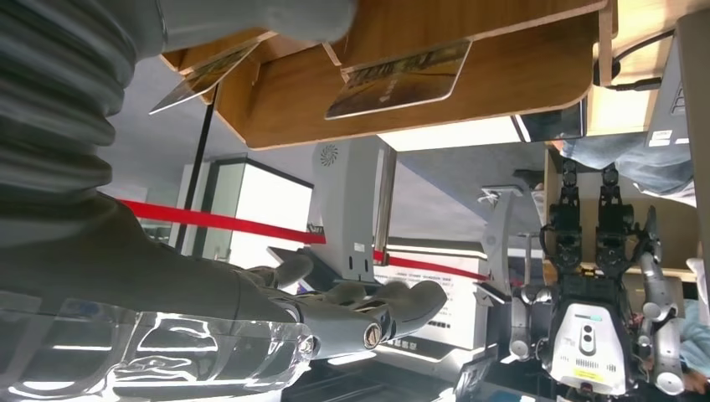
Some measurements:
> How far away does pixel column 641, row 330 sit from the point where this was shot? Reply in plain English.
The distance between the lens and pixel column 641, row 330 is 163.6 cm.
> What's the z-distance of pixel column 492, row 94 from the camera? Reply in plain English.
Pixel column 492, row 94 has a depth from the camera of 14.7 cm.
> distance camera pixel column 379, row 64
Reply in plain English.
The z-distance from the camera to pixel column 379, row 64 is 15.0 cm.
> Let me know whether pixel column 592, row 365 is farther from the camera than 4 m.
No
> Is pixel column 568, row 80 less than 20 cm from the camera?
Yes
